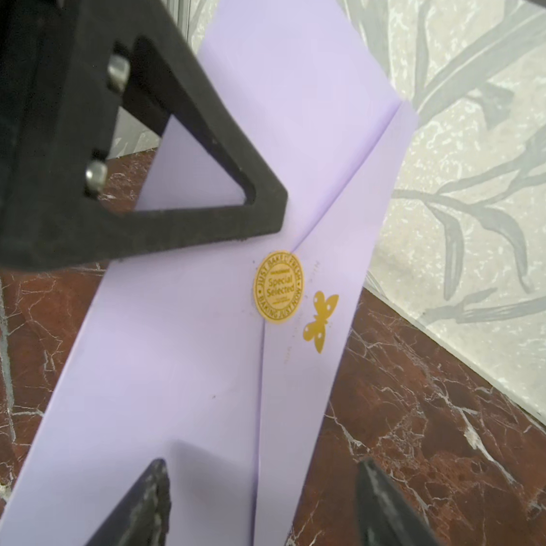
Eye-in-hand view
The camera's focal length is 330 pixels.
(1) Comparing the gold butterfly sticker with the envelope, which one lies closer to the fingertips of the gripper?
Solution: The envelope.
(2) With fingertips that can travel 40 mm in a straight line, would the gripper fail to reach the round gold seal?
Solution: Yes.
